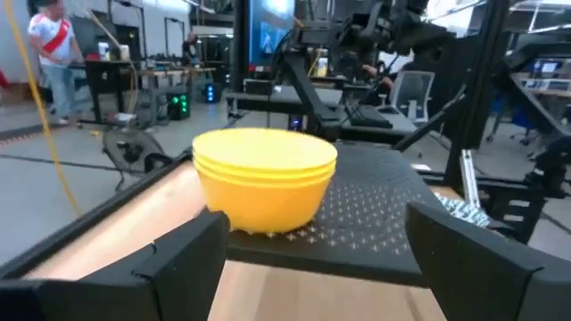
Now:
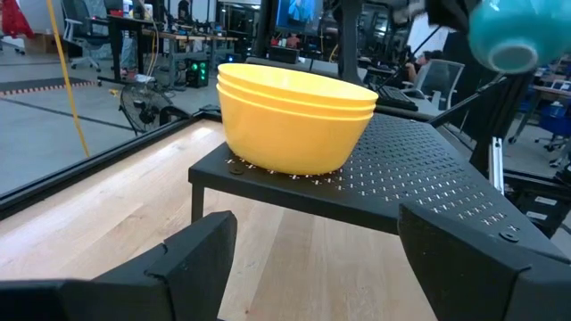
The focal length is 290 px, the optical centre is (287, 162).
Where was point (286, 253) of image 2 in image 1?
[278, 293]
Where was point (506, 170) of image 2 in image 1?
[479, 179]
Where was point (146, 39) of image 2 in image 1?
[125, 78]
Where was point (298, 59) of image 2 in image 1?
[274, 89]
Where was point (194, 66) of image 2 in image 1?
[175, 99]
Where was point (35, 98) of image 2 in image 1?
[15, 148]
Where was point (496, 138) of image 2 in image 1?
[465, 150]
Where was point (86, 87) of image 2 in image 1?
[67, 132]
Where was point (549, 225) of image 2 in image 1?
[526, 225]
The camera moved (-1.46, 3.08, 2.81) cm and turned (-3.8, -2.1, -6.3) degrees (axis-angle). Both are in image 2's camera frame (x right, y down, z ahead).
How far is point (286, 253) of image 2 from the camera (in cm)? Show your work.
Match in image 1: (278, 293)
Lens distortion: small
Without the rotation = (278, 293) rotated by (3.8, 2.1, 6.3) degrees = (276, 269)
Disparity in y = 269 - 253 = 16 px
Pixels from centre = 269 - 162 = 107 px
Depth = (focal length * move down - pixels from centre * move ahead) / disparity = (290 * 3.08 - 107 * 2.81) / 16 = (893.2 - 300.67) / 16 = 592.53 / 16 = 37.0 cm
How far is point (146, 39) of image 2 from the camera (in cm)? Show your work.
Match in image 1: (125, 78)
Lens distortion: small
Without the rotation = (125, 78) rotated by (3.8, 2.1, 6.3) degrees = (146, 42)
Disparity in y = 42 - 39 = 3 px, too small to triangulate
Depth by eye ~ 450.3 cm
